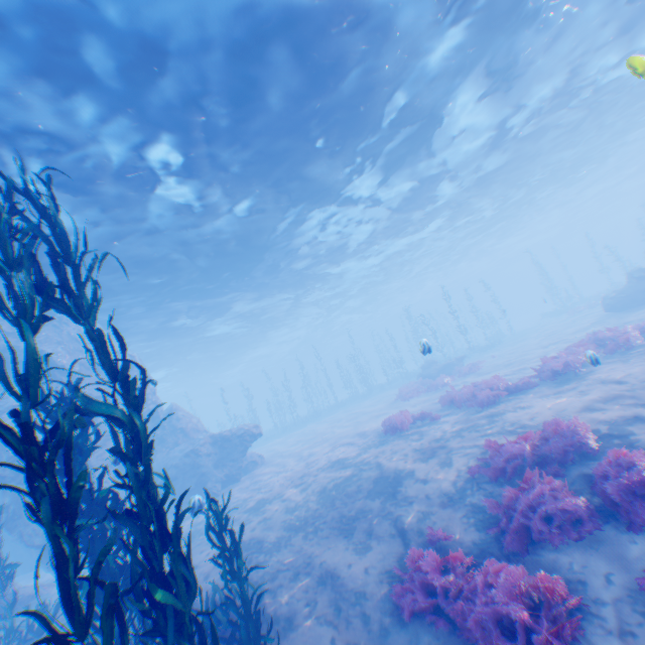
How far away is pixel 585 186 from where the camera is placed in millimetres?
38750

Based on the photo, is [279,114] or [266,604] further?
[279,114]

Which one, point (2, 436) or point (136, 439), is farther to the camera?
point (136, 439)

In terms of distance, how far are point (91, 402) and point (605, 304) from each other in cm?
2874

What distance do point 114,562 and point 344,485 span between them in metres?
6.66

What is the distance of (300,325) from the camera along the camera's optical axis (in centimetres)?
4925

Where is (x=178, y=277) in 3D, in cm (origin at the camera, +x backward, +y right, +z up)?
(-2030, -904, 282)

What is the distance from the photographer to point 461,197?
86.1 ft

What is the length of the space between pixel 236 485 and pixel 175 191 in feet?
48.6

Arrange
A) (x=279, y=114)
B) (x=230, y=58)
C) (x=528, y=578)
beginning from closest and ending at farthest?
(x=528, y=578), (x=230, y=58), (x=279, y=114)

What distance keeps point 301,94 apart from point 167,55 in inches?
176

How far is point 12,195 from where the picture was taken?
446 cm

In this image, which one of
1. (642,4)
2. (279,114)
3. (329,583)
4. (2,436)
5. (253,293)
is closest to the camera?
(2,436)

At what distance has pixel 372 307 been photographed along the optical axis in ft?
199

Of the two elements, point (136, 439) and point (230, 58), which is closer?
point (136, 439)

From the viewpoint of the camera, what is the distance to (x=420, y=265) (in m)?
43.5

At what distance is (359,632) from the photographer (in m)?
5.60

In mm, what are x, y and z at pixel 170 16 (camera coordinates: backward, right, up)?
(-7883, -3707, 7476)

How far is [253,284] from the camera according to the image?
1037 inches

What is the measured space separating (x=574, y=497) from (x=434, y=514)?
9.24ft

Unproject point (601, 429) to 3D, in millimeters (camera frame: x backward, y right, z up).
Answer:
(-6957, 6011, -2315)

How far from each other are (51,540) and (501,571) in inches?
236

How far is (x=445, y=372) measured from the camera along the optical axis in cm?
2602
